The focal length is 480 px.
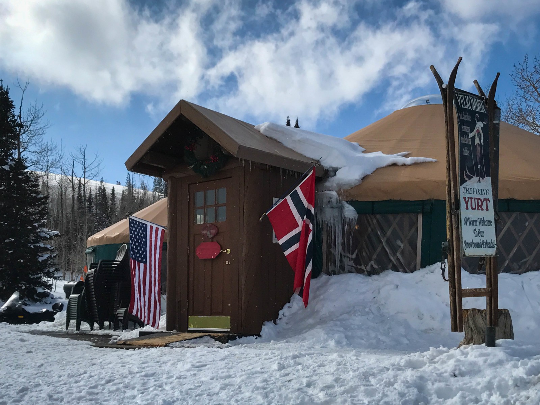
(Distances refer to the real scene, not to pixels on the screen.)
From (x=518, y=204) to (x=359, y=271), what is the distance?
213cm

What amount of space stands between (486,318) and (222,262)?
3247 millimetres

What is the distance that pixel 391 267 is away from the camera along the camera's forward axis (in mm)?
6145

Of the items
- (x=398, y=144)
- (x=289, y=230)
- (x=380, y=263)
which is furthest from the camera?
(x=398, y=144)

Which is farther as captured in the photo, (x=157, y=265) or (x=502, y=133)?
(x=502, y=133)

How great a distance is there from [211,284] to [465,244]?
3.35m

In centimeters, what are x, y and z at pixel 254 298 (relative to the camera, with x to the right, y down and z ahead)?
(-18, 112, 552)

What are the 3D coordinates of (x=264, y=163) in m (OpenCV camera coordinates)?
(-0.07, -0.46, 5.57)

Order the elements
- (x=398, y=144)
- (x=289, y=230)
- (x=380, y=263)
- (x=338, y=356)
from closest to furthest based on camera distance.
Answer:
(x=338, y=356) → (x=289, y=230) → (x=380, y=263) → (x=398, y=144)

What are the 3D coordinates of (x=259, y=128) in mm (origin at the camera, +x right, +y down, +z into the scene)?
(-157, -1101, 7059)

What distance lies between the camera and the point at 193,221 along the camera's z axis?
6.30 m

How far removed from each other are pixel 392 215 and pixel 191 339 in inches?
117

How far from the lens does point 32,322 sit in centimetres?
847

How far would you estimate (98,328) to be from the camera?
7.26 m

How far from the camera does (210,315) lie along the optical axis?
5895 mm

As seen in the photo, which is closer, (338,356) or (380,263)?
(338,356)

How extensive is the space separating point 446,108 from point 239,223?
2.84 meters

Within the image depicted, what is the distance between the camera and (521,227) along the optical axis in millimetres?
5887

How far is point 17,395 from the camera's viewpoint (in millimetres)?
3092

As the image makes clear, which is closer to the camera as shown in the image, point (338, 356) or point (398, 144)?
point (338, 356)

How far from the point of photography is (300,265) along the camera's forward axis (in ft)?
16.8

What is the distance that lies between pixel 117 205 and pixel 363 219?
52123 millimetres

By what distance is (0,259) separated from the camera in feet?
39.4
